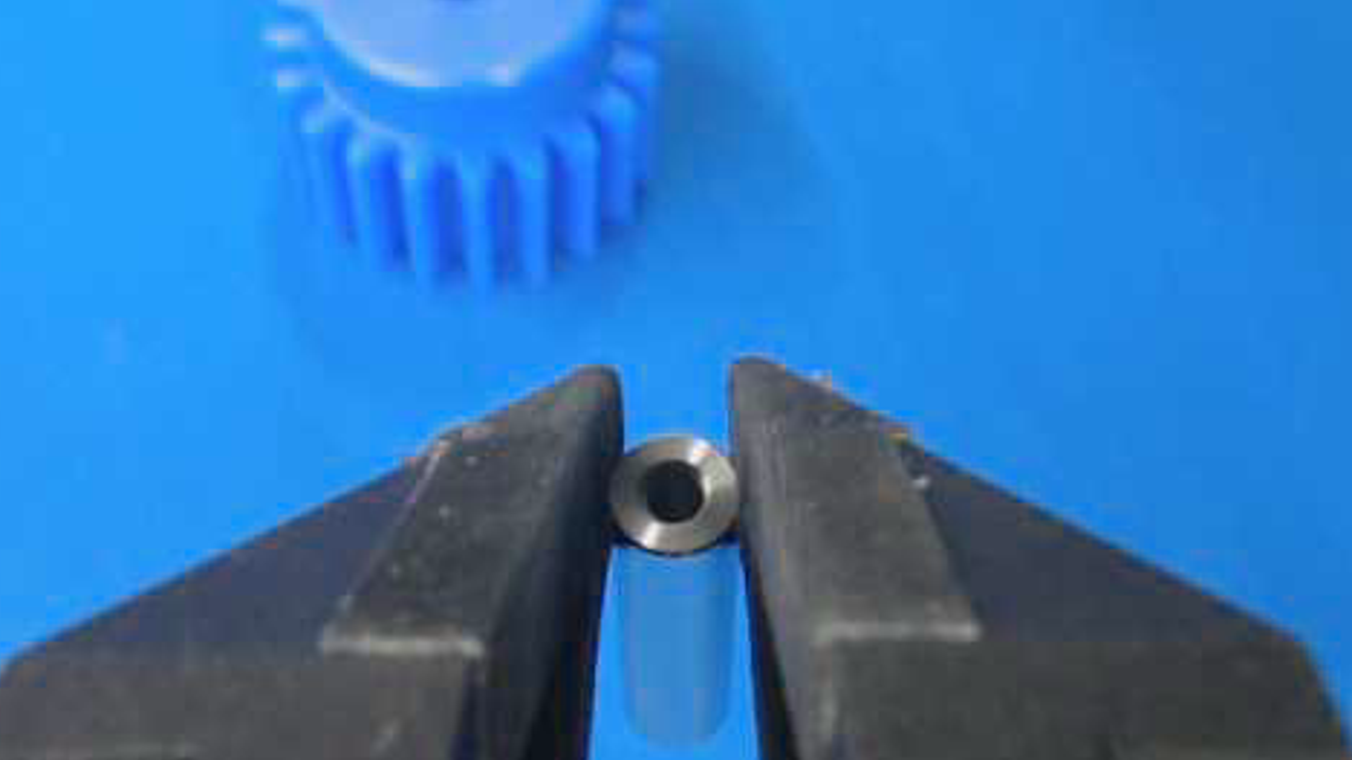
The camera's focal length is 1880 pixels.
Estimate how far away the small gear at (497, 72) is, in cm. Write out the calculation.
Physical size ≈ 6.1 cm
Endpoints: (275, 72), (657, 72)
Apparent size = 657 - 275 = 382 px
Depth = focal length · physical size / apparent size = 1880 · 6.1 / 382 = 30.0 cm
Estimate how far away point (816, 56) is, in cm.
34.7
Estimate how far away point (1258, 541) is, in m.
0.29
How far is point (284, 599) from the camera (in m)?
0.09
